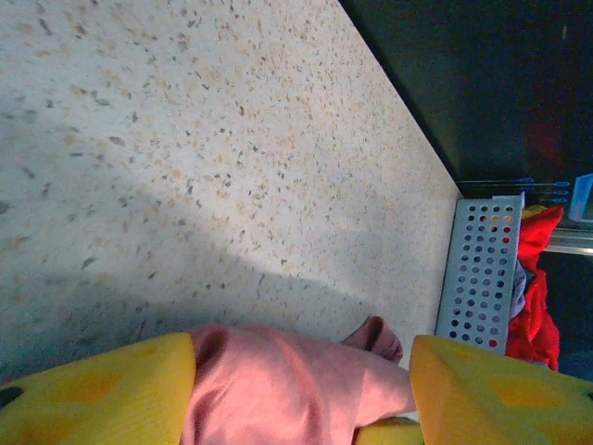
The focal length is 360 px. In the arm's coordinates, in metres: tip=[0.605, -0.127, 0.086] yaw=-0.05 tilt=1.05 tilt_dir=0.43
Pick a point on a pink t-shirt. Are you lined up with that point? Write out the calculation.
Pink t-shirt: pixel (278, 389)
Where the gripper would land if lowered straight down: (146, 309)
Offset right in the picture ≈ 0.027 m
Offset up in the picture ≈ -0.030 m
Picture right, in the arm's axes = (cos(yaw), sin(yaw)) = (cos(-0.05), sin(-0.05)) = (0.999, -0.050)
Picture up, in the arm's axes = (-sin(yaw), cos(yaw)) = (0.050, 0.999)
Move = offset right × picture right + offset up × picture up = 0.027 × (0.999, -0.050) + (-0.030) × (0.050, 0.999) = (0.025, -0.031) m
New position = tip + move = (0.605, -0.127) + (0.025, -0.031) = (0.630, -0.158) m
Length of the move = √(0.025² + (-0.031)²) = 0.040 m
Lined up (within 0.02 m)? 0.040 ≥ 0.02, so no
